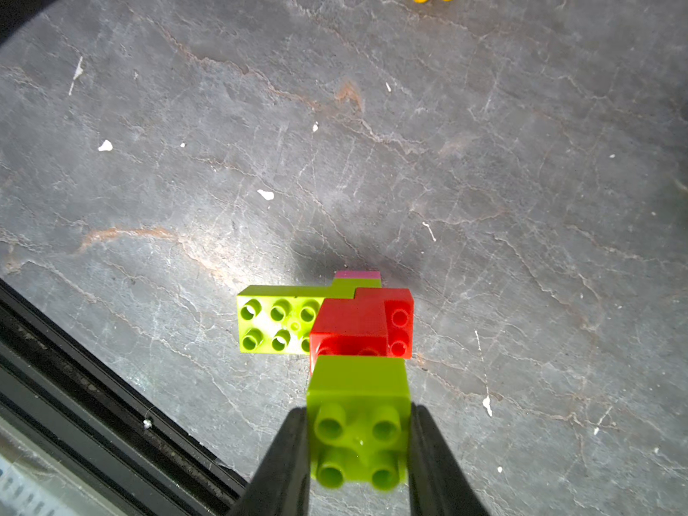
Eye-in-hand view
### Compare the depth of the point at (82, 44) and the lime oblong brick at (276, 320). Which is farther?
Looks like the point at (82, 44).

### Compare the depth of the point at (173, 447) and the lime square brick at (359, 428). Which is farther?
Looks like the point at (173, 447).

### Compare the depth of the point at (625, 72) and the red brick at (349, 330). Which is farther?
Looks like the point at (625, 72).

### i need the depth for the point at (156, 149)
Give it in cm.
20.6cm.

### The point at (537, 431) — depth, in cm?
Approximately 21.8cm.

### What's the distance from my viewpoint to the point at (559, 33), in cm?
Roughly 16.9cm.

